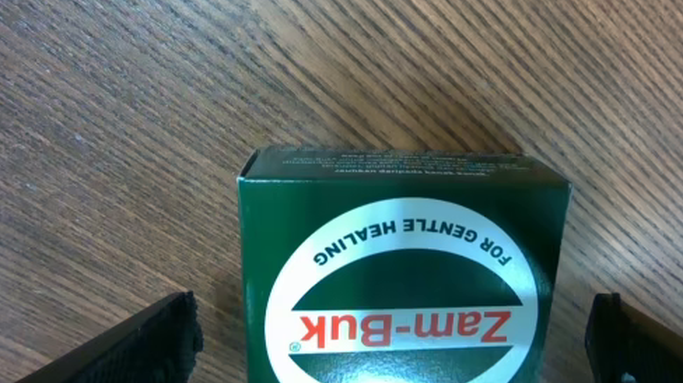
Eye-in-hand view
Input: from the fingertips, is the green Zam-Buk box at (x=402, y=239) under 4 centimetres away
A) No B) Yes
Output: B) Yes
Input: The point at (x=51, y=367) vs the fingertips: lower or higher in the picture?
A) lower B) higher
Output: A) lower
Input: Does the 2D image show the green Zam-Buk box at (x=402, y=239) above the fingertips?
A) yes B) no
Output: A) yes
